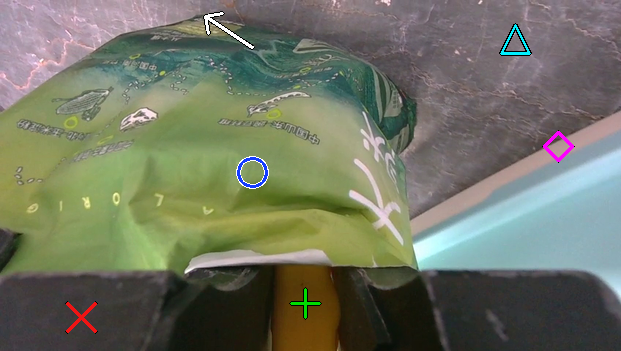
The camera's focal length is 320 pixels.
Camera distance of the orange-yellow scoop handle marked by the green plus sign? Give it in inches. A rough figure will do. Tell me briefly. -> Looks like 4 in.
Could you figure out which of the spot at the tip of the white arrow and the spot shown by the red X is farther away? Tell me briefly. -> The spot at the tip of the white arrow lies farther out.
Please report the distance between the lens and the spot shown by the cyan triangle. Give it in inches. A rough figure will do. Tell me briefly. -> Looks like 8 in.
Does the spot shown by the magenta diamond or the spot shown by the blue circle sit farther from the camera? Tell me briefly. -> My answer is the spot shown by the magenta diamond.
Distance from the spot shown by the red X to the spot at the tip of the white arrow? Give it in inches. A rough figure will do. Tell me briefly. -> Around 12 in.
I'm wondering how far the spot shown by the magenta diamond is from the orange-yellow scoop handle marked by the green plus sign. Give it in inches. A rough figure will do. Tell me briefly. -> Best guess: 8 in.
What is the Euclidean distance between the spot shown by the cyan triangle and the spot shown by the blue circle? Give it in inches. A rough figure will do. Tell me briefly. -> I'd say 9 in.
